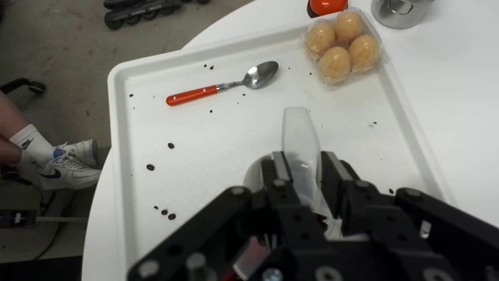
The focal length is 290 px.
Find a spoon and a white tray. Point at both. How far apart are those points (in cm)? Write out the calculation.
Spoon: pixel (195, 94), depth ≈ 46.3 cm
White tray: pixel (119, 164), depth ≈ 43.0 cm
Gap across the image ≈ 15.4 cm
Depth gap = 46.3 - 43.0 = 3.3 cm
Total distance = √(gap across the image² + depth gap²) = √(15.4² + 3.3²) = 15.7 cm
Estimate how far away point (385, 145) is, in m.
0.418
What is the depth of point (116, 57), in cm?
138.1
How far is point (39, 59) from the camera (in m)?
1.412
